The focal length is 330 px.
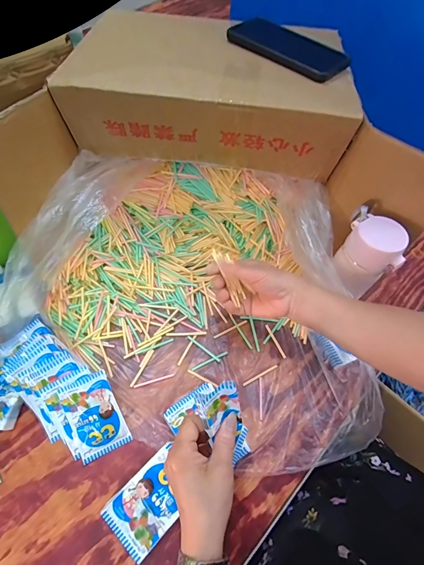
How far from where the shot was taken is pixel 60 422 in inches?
17.18

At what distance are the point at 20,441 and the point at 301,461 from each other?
378mm

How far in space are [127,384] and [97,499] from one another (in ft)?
0.469

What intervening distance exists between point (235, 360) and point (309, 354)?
117 mm

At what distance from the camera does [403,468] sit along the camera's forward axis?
479 mm

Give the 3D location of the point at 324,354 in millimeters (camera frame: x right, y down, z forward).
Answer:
(171, 110, 499)

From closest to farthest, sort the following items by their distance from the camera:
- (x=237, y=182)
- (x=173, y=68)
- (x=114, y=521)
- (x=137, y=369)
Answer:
(x=114, y=521) < (x=173, y=68) < (x=137, y=369) < (x=237, y=182)

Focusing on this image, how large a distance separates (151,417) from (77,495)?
12.4cm

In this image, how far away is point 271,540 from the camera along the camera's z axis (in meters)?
0.423

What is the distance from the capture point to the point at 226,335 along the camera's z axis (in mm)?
529

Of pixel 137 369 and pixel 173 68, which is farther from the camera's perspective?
pixel 137 369

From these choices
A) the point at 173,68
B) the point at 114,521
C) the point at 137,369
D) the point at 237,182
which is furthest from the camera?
the point at 237,182

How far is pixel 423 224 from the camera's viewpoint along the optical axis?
0.409 metres

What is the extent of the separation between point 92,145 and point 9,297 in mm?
250

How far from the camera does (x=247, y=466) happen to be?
0.439 meters

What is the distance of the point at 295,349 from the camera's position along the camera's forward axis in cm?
52.1

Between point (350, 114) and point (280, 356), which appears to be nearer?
point (350, 114)

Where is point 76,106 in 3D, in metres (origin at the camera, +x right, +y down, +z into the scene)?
(-0.174, -0.227, 0.423)

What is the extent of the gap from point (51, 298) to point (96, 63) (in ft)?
1.114

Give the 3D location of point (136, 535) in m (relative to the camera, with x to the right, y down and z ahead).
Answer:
(-0.087, 0.293, 0.380)

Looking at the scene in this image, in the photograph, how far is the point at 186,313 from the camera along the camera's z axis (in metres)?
0.543

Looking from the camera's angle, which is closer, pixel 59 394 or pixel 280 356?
pixel 59 394

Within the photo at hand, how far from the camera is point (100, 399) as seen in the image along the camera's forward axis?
0.442 m
